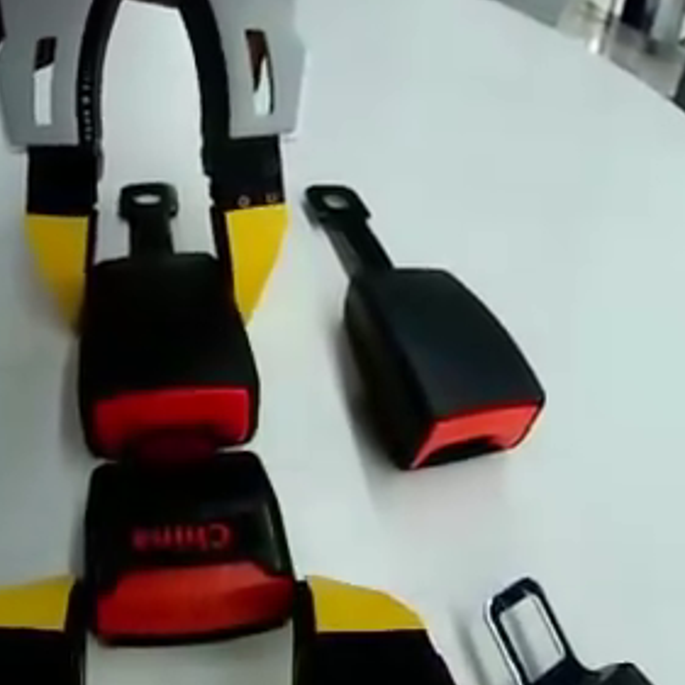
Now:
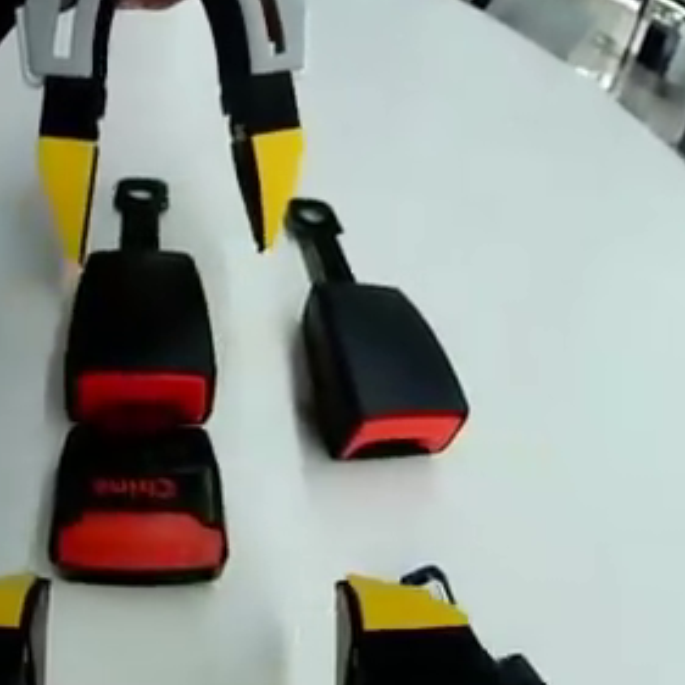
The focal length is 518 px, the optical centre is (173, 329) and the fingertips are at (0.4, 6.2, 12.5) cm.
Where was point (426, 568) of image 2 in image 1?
[520, 582]
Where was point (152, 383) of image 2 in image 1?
[183, 401]
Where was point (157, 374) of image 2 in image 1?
[187, 389]
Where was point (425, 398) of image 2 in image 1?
[497, 390]
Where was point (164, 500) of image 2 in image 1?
[219, 550]
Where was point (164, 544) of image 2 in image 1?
[224, 600]
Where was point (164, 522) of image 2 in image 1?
[222, 575]
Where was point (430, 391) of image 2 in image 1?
[501, 381]
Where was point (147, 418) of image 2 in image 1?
[182, 442]
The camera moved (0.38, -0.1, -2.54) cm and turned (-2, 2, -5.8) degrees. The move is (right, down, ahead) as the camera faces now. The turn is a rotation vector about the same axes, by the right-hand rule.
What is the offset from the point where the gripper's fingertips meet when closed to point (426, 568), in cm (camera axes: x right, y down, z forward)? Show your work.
Match in image 1: (520, 582)
Lens distortion: too large to triangulate
Estimated depth: about 14.3 cm
Right of the camera: about 8.3 cm
Down from the camera: about 7.9 cm
Offset = (right, down, depth) - fingertips = (8.3, 7.9, 14.3) - (0.4, 6.2, 12.5) = (7.9, 1.7, 1.8) cm
Between the fingers? no
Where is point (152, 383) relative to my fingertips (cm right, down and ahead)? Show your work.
Match in image 1: (183, 401)
Lens distortion: small
Without the rotation = (183, 401) rotated by (2, -2, 5.8) degrees = (159, 382)
Disparity in x = 159 - 152 = 7 px, too small to triangulate
Estimated depth: about 16.2 cm
Right of the camera = (x - centre x) * depth / focal length = (152 - 173) * 16.2 / 518 = -0.7 cm
Down from the camera = (y - centre y) * depth / focal length = (383 - 329) * 16.2 / 518 = 1.7 cm
Offset = (right, down, depth) - fingertips = (-0.7, 1.7, 16.2) - (0.4, 6.2, 12.5) = (-1.1, -4.5, 3.7) cm
Between the fingers? no
